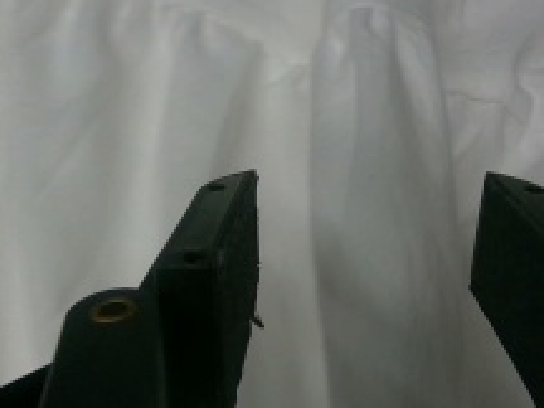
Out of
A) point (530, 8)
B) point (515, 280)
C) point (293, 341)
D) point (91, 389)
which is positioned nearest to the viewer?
point (91, 389)

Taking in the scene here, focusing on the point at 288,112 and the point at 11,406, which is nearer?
the point at 11,406

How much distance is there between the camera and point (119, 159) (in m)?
0.187

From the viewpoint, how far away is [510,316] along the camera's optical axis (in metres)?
0.087

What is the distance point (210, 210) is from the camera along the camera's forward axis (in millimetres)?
90

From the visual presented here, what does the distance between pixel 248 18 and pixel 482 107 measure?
97mm

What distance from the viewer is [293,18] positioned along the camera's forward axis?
0.212 meters

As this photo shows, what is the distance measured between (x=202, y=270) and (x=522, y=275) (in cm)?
4.9

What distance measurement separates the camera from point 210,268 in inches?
2.88

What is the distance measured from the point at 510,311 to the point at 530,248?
0.042ft

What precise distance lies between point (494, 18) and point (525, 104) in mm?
44

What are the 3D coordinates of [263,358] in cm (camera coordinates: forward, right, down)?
(14.1, -0.2, 4.0)

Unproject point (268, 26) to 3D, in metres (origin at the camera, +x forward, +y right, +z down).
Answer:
(0.213, -0.001, -0.069)

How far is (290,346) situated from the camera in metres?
0.139

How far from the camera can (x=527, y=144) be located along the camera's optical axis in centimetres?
16.9

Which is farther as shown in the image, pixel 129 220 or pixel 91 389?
pixel 129 220

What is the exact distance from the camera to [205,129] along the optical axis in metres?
0.187

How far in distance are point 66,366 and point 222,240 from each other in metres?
0.027

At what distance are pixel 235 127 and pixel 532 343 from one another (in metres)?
0.130

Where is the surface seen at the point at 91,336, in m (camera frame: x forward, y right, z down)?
(0.068, -0.021, 0.016)

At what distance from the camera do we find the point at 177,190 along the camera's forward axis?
17.7cm

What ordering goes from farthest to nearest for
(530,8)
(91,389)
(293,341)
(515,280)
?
(530,8), (293,341), (515,280), (91,389)

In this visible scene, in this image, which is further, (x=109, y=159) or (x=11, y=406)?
(x=109, y=159)
